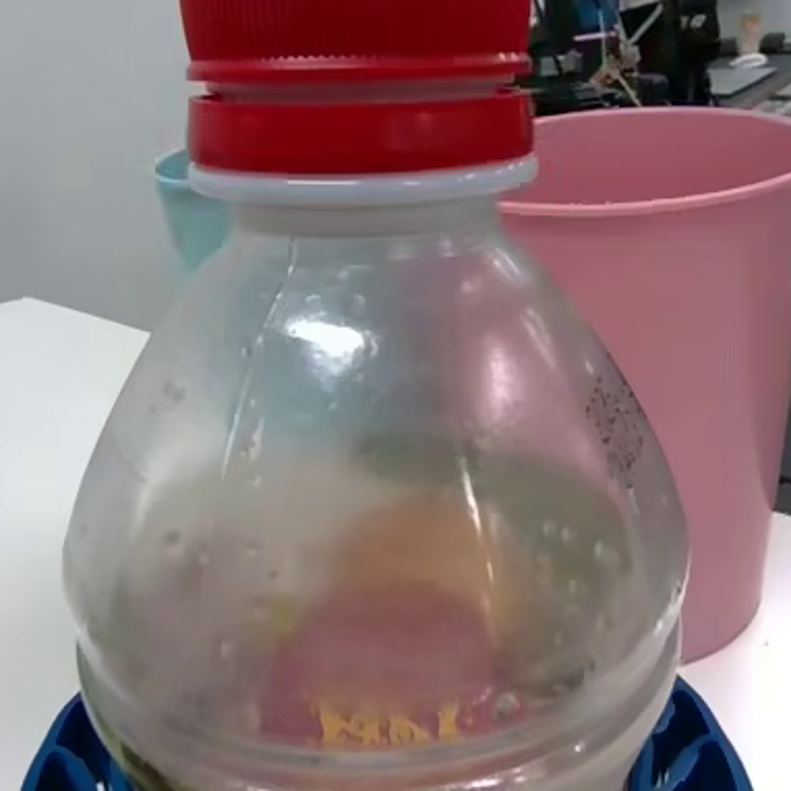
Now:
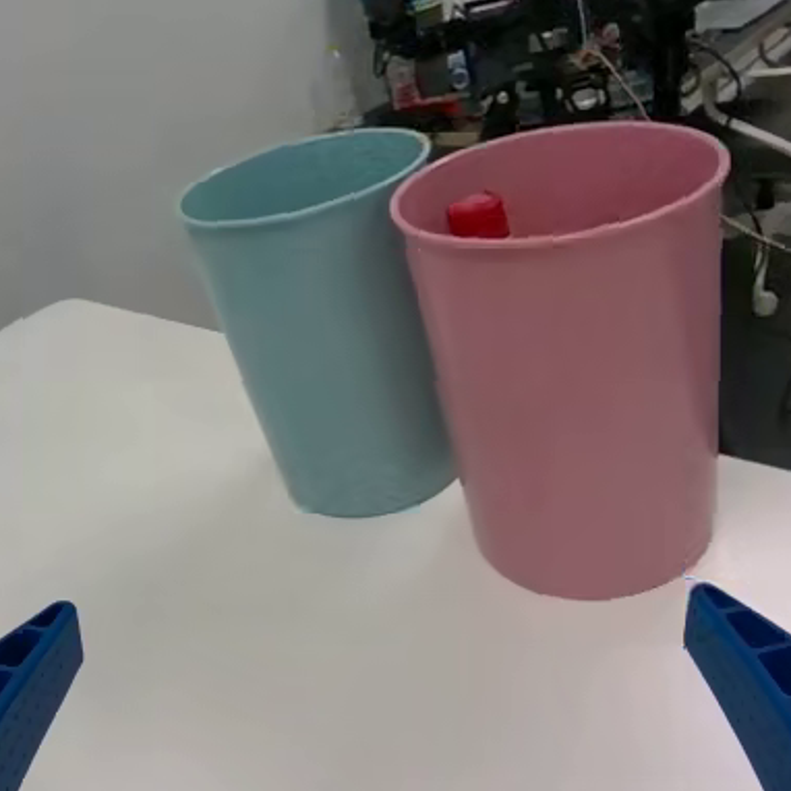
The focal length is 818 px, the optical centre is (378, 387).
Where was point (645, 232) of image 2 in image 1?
[742, 207]
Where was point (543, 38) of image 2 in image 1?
[558, 60]
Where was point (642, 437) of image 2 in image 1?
[704, 472]
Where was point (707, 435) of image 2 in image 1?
[764, 476]
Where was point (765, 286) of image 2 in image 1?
hidden
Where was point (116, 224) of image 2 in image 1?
[84, 233]
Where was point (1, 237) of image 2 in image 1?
out of view
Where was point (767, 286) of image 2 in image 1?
hidden
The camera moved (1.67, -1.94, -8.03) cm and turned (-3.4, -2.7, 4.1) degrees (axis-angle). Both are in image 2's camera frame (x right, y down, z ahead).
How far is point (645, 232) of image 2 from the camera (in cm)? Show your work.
In image 1: (742, 207)
Lens distortion: small
With the camera's turn undone = (742, 207) rotated by (3.4, 2.7, -4.1) degrees = (779, 123)
Shift in x = 779 − 645 = 134 px
Pixels from centre = 779 − 378 = 401 px
Depth = (focal length × move right − pixels from centre × move ahead) / shift = (818 × 1.67 − 401 × (-8.03)) / 134 = (1366.06 − (-3220.03)) / 134 = 4586.09 / 134 = 34.2 cm
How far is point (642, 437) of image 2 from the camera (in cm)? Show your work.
In image 1: (704, 472)
Lens distortion: small
With the camera's turn undone = (704, 472) rotated by (3.4, 2.7, -4.1) degrees = (752, 399)
Shift in x = 752 − 642 = 110 px
Pixels from centre = 752 − 378 = 374 px
Depth = (focal length × move right − pixels from centre × move ahead) / shift = (818 × 1.67 − 374 × (-8.03)) / 110 = (1366.06 − (-3003.22)) / 110 = 4369.28 / 110 = 39.7 cm
